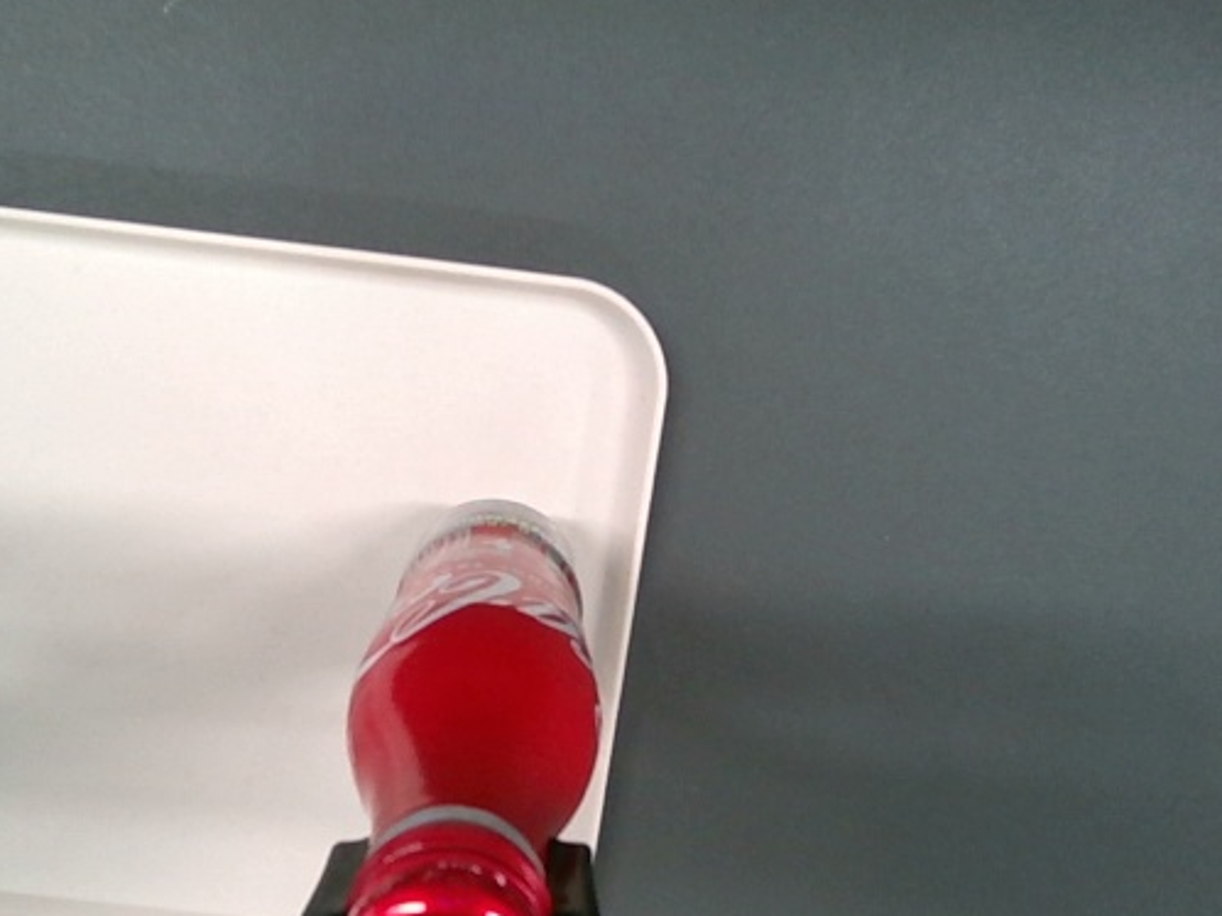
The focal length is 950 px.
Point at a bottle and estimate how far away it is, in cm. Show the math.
Location: (473, 728)
Opposite edges: (355, 779), (585, 790)
Size in pixels = √((585 - 355)² + (790 - 779)²) = 230 px
Real size ≈ 4.1 cm
Depth = focal length × real size / size in pixels = 950 × 4.1 / 230 = 16.9 cm
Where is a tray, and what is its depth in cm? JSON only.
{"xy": [74, 491], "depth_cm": 32.3}
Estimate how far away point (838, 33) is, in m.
0.297
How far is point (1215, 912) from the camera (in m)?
0.373
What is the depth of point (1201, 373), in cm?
32.3
